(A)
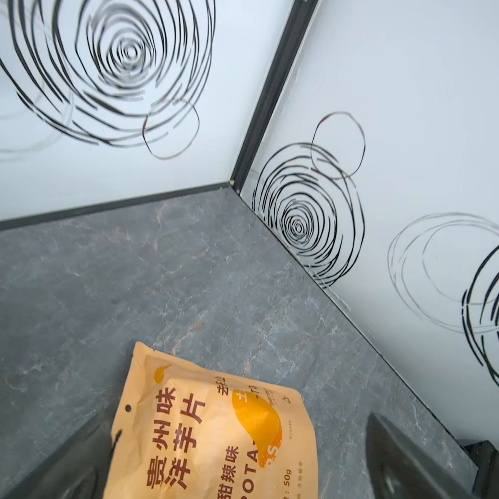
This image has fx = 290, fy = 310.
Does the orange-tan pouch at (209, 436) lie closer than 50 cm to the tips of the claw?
yes

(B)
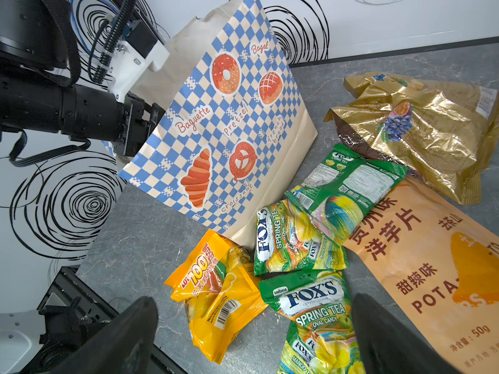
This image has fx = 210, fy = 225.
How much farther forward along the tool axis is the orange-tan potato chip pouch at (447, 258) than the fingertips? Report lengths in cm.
13.2 cm

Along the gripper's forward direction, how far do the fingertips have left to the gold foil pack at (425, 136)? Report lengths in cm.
25.9 cm

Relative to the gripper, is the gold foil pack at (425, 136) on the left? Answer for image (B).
no

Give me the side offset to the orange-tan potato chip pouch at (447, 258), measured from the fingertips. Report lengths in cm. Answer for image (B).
right 24.6 cm

